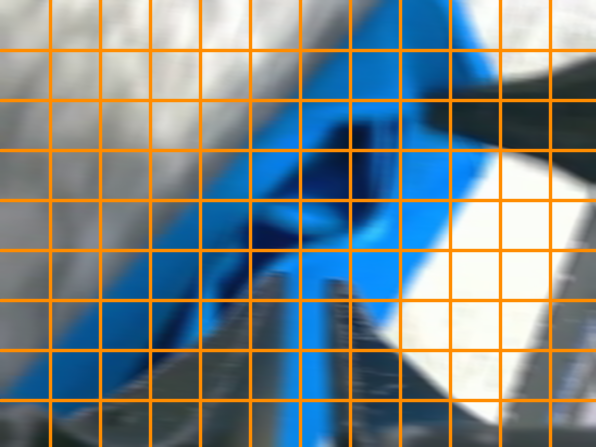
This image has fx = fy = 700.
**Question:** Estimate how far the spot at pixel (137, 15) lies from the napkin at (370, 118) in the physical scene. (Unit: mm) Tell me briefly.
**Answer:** Approximately 60 mm.

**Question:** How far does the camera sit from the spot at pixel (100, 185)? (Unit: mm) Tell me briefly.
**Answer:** 150 mm or so.

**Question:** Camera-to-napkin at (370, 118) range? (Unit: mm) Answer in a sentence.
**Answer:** Its depth is about 172 mm.

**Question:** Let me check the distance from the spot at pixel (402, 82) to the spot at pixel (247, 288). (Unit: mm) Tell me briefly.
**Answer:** Approximately 65 mm.

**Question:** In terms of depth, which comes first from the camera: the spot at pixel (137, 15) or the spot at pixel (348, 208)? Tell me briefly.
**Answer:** Closer: the spot at pixel (137, 15)

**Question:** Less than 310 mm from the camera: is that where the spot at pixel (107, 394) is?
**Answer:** Yes.

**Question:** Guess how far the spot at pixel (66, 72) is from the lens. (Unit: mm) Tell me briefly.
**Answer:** 138 mm from the camera.

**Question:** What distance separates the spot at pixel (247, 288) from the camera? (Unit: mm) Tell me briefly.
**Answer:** Somewhere near 172 mm.

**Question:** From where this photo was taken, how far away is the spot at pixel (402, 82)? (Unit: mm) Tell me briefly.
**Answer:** Approximately 175 mm.

